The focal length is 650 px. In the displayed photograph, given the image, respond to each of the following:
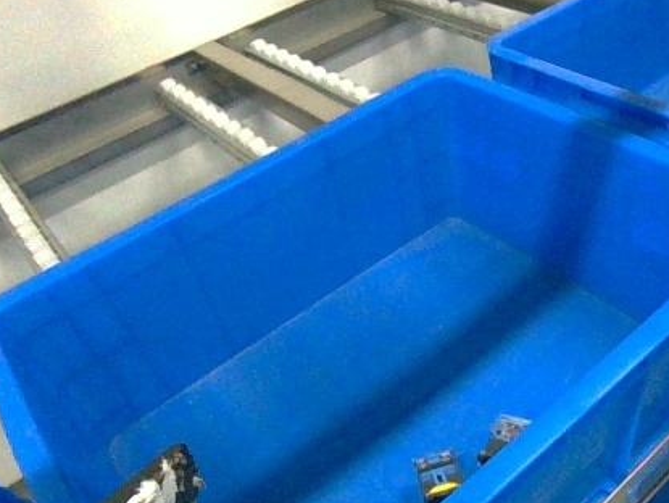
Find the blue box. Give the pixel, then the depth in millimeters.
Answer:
(365,157), 567 millimeters

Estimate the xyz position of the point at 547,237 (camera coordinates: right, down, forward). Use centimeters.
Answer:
(19.0, -1.2, 56.8)

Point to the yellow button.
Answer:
(442,487)

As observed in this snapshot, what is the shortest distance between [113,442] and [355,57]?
916 millimetres

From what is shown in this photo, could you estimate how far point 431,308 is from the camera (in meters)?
0.585

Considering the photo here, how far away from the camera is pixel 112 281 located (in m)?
0.475

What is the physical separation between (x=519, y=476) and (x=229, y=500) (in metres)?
0.270

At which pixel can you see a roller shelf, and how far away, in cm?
(207, 107), 100.7 cm

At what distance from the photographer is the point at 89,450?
1.462 feet

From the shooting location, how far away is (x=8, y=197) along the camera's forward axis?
3.019 feet

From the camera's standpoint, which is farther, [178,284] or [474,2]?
[474,2]

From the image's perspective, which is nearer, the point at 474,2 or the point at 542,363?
the point at 542,363

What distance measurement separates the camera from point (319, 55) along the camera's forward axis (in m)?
1.197

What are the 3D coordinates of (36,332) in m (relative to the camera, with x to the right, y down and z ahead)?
(-0.197, 0.056, 0.457)

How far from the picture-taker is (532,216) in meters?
0.570

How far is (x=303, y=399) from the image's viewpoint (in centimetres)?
53.8

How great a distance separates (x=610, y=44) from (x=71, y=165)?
0.766 m

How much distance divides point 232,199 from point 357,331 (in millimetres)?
164

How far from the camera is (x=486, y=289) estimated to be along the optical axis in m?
0.590
